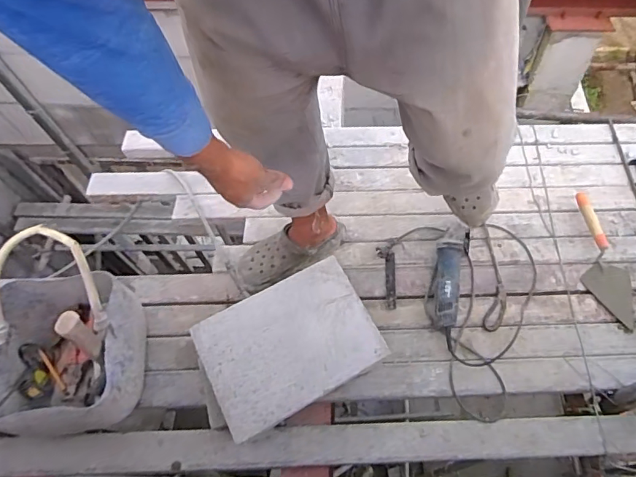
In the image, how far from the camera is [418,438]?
1.002 metres

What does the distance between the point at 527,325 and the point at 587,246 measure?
0.295 m

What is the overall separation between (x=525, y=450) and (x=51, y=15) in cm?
112.4

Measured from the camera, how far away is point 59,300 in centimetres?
116.7

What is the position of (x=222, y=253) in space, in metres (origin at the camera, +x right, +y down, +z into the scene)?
(-0.242, 0.040, 1.265)

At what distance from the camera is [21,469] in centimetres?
108.5

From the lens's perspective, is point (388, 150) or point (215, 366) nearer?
point (215, 366)

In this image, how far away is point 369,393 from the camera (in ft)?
3.506

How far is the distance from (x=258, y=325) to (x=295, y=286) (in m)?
0.116

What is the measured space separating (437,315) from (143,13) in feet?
2.906

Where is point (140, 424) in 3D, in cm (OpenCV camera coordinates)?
(-39.9, 42.8, 114.3)

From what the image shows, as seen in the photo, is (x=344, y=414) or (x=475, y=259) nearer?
(x=344, y=414)

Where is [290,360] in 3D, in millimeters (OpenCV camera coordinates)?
(-50, 261, 1011)

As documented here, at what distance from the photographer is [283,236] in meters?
1.165

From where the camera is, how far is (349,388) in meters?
1.074

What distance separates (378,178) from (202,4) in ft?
2.768

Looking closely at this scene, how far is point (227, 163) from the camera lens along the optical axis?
0.610 metres

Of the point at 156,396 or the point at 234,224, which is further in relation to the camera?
the point at 234,224

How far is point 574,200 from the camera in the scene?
124.3 centimetres

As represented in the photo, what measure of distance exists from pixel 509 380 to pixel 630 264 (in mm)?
486

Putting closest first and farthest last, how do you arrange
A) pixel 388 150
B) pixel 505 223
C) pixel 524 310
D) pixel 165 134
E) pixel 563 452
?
pixel 165 134 < pixel 563 452 < pixel 524 310 < pixel 505 223 < pixel 388 150

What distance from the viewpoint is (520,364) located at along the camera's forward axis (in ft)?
3.456

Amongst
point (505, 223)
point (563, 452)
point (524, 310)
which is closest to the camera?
point (563, 452)
